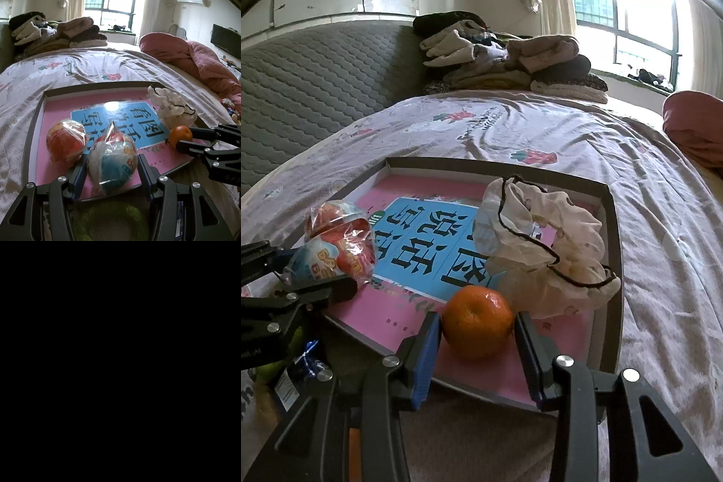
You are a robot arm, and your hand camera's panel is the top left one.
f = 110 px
<question>Please check if the wrapped blue-and-white toy egg near column 114, row 166's width goes beyond 3.2 centimetres.</question>
<answer>yes</answer>
<question>Please report the distance between the lens and the wrapped blue-and-white toy egg near column 114, row 166. Measure in cm. Spell it out.</question>
<answer>nine centimetres</answer>
<question>Estimate how far from the lens the pink quilt near column 199, row 57 is. Measure in cm. Spell it out.</question>
<answer>fifty centimetres</answer>
